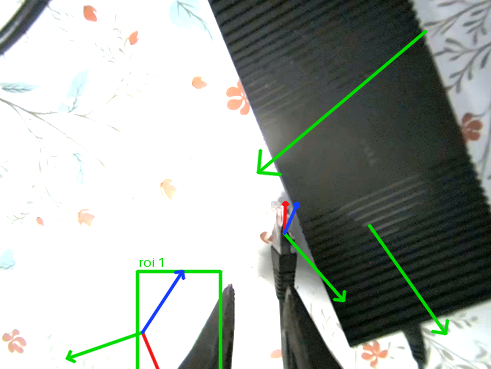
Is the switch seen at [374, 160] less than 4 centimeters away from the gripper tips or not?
no
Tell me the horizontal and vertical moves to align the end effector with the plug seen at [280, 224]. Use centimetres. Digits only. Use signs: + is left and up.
(-1.1, +2.6)
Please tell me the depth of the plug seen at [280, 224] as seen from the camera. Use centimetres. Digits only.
9.8
